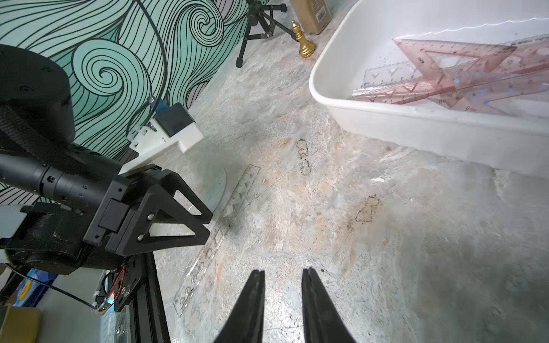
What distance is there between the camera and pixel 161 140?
21.4cm

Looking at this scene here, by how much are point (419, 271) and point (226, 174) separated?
27.2 centimetres

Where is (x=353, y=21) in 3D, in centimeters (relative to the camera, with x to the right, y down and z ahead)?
(8.7, -16.2, 22.5)

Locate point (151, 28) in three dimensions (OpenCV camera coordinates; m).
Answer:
(-0.351, -0.361, 0.527)

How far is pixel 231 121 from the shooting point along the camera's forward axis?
1.321 feet

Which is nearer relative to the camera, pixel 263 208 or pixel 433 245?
pixel 433 245

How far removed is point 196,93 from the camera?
2.128 feet

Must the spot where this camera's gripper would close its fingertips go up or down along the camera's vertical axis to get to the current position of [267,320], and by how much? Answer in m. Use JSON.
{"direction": "down", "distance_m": 0.083}

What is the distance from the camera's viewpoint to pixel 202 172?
0.375 m

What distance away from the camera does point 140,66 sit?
54.4 centimetres

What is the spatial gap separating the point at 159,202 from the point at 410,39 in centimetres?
32.3

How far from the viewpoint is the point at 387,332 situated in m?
0.133

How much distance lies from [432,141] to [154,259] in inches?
16.60

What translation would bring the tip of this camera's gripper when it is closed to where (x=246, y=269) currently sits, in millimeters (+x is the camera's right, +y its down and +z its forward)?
(-38, 55, 122)

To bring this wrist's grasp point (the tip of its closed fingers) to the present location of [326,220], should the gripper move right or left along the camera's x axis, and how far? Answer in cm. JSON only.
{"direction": "right", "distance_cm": 4.6}

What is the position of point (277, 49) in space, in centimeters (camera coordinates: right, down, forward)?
(-0.4, -24.7, 42.6)

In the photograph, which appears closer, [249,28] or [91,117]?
[249,28]

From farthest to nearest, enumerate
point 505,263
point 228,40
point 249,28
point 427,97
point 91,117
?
point 228,40
point 91,117
point 249,28
point 427,97
point 505,263

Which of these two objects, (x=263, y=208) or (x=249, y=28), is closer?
(x=263, y=208)

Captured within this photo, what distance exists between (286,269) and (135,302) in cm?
29.6

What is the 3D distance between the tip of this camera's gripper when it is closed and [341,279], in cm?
9.1

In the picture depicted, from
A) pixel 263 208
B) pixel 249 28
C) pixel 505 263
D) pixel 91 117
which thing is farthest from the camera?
pixel 91 117

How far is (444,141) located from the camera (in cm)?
14.0

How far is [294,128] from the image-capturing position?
0.898 ft

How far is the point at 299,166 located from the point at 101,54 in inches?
24.12

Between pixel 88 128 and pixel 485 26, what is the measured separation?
2.654 feet

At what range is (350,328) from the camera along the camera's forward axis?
0.145m
